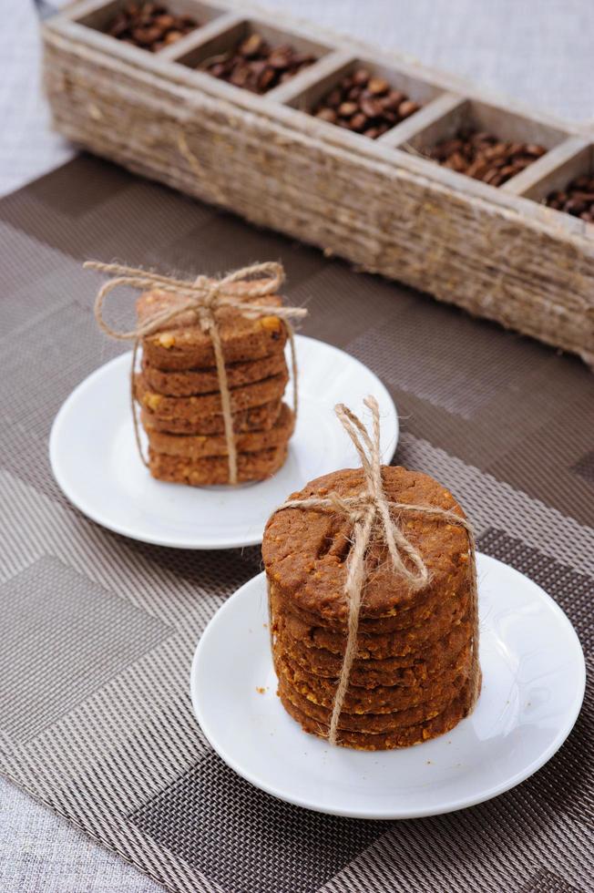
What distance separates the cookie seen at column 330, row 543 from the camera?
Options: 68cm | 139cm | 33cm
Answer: 68cm
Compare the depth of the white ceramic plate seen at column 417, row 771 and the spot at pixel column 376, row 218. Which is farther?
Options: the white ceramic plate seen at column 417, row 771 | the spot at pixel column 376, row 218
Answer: the spot at pixel column 376, row 218
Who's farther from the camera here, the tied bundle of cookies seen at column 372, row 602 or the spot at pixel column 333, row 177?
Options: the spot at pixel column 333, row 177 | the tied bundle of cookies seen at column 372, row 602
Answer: the spot at pixel column 333, row 177
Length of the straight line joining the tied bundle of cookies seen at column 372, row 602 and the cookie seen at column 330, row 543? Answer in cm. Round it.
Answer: 4cm
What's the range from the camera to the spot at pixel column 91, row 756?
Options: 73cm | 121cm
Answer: 73cm
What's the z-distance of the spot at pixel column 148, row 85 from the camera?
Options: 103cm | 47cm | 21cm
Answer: 103cm
